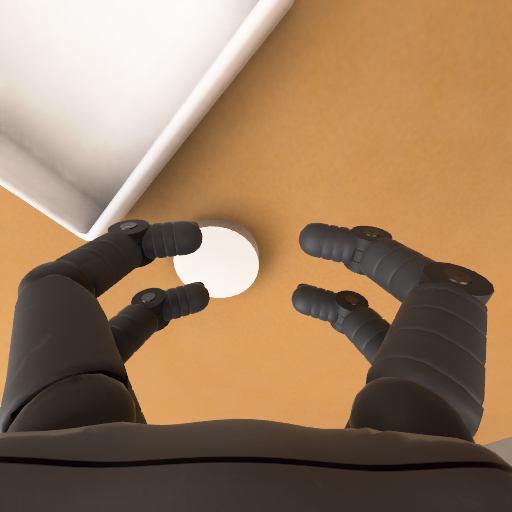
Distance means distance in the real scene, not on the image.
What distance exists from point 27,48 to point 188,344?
339 mm

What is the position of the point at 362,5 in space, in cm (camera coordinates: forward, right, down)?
(16.6, 7.5, -17.6)

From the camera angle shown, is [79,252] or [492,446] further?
[492,446]

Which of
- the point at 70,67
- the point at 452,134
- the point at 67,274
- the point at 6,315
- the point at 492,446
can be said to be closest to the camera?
the point at 67,274

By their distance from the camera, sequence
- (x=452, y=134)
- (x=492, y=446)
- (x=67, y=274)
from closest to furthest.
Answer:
(x=67, y=274), (x=452, y=134), (x=492, y=446)

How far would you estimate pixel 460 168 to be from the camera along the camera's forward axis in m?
0.223

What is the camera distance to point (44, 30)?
0.168 m

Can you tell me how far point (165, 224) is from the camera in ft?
0.339

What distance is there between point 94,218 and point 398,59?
0.926 ft

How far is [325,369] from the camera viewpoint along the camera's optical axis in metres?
0.381

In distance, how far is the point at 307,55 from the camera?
18.0 centimetres

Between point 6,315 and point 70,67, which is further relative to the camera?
point 6,315

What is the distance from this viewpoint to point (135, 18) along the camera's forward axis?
165 millimetres

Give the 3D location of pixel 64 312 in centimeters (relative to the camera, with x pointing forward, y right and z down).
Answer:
(5.6, -4.5, 1.3)

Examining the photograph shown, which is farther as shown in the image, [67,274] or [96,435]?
[67,274]

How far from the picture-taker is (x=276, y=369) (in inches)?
15.00

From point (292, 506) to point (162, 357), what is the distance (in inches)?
15.50

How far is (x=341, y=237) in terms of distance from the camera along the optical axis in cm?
10.0

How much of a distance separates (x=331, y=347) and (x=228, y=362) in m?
0.160

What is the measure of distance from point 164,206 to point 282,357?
0.276m

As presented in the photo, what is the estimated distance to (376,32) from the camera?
17.3 cm

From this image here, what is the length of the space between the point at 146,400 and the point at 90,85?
46.8 centimetres

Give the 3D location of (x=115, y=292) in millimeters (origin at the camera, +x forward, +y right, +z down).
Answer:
(298, -177, 46)
